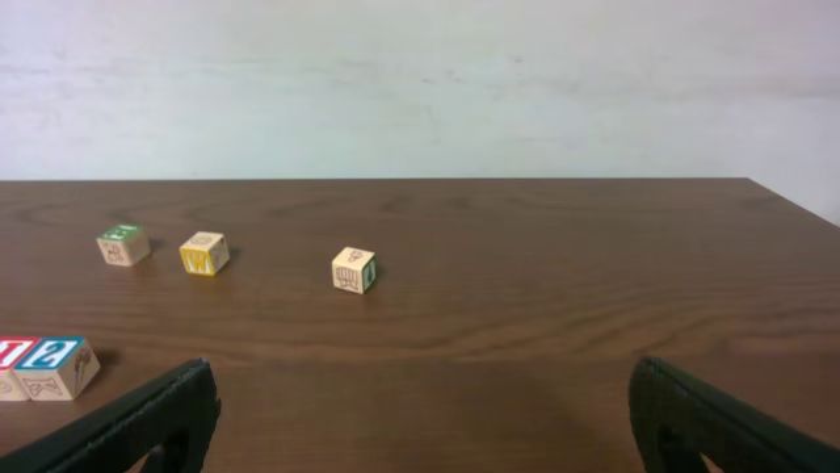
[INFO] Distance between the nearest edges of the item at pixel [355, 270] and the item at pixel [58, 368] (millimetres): 181
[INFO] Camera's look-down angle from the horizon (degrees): 31
